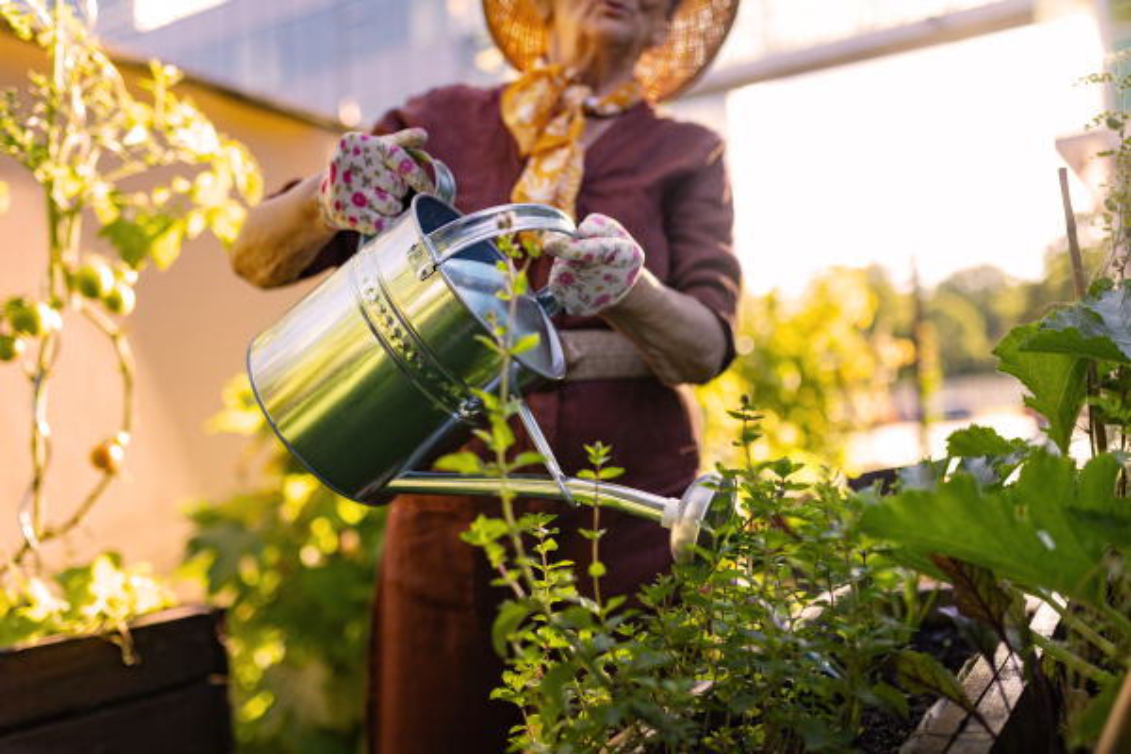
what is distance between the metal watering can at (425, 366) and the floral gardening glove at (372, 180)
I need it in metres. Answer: about 0.199 m
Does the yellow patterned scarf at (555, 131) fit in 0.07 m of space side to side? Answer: no
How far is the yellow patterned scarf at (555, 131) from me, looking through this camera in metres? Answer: about 1.335 m
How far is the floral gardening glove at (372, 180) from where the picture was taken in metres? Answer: about 0.992 m
